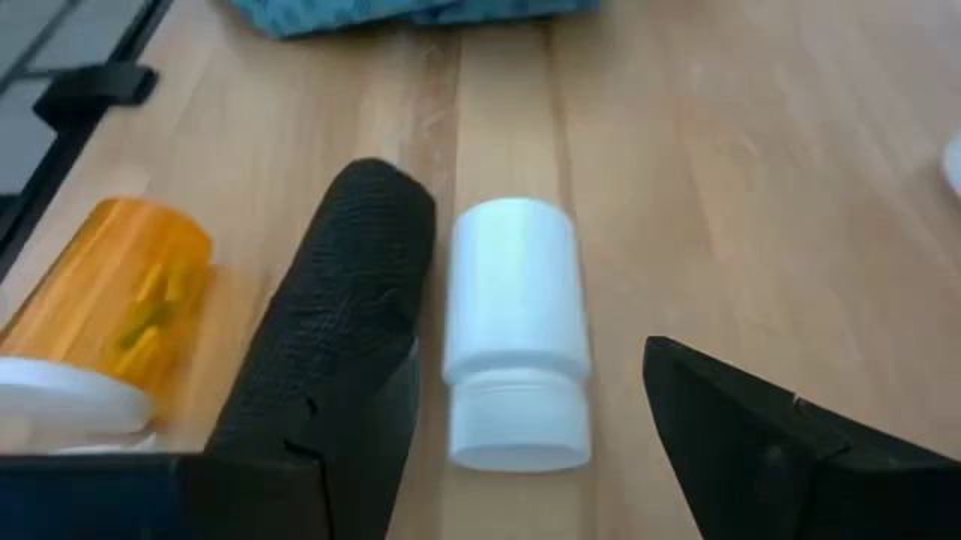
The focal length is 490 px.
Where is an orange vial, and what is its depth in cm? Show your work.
Position in the image: (104, 293)
Opposite edges: (53, 422), (165, 207)
Size in the image = √((165 - 53)² + (422 - 207)²) = 242 px
Actual size ≈ 7.3 cm
Distance = focal length × actual size / size in the image = 490 × 7.3 / 242 = 14.8 cm
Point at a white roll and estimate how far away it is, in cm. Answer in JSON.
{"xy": [515, 353], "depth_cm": 11.6}
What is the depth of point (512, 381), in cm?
11.2
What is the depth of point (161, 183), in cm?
21.9
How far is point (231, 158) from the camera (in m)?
0.223
